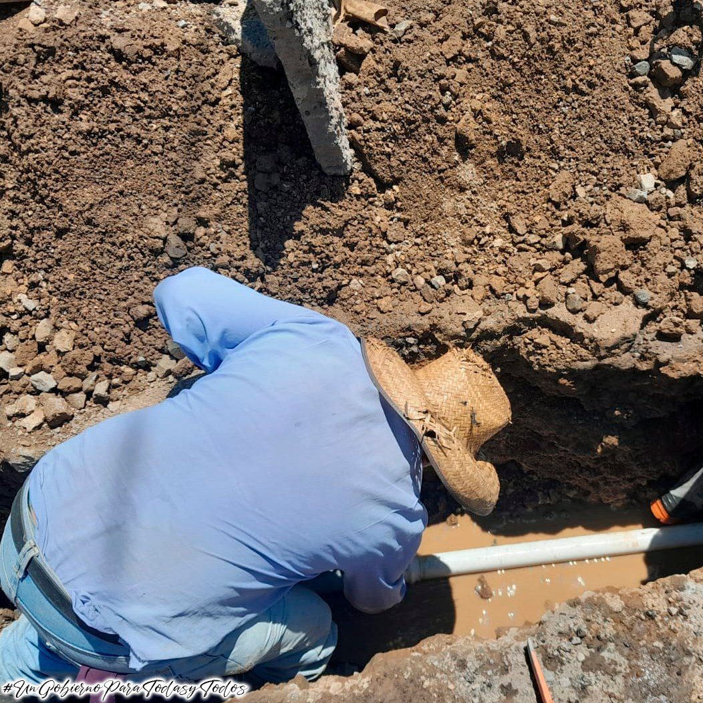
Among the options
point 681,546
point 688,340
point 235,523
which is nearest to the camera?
point 235,523

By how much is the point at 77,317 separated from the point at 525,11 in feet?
6.60

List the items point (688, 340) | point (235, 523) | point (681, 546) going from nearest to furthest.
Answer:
point (235, 523) → point (688, 340) → point (681, 546)

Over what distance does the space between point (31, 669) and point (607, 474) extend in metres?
2.40

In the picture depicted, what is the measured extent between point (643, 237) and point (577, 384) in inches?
22.4

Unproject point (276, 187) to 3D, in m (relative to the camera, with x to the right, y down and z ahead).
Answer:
(-0.28, -0.62, 2.12)

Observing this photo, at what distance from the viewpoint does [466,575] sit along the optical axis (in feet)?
8.57

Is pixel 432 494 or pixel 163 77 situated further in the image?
pixel 432 494

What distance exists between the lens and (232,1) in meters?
2.03

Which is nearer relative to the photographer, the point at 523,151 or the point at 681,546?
the point at 523,151

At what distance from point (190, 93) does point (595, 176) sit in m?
1.52

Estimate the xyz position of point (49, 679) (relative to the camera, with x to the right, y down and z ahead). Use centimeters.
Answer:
(-104, 113, 194)

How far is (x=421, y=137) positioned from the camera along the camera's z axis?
81.3 inches

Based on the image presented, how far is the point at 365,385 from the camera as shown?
4.77 ft

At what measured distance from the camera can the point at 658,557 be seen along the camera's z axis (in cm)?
260

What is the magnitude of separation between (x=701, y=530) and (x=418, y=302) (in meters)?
1.64

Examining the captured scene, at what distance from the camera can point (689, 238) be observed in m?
1.97

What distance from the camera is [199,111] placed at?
81.9 inches

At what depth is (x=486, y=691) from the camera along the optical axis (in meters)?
1.86

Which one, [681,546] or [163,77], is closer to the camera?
[163,77]

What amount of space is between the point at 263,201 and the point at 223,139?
10.6 inches

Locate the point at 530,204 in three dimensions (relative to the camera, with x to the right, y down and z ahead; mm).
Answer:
(665, -546, 2078)

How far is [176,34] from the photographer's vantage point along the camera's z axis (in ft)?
6.73
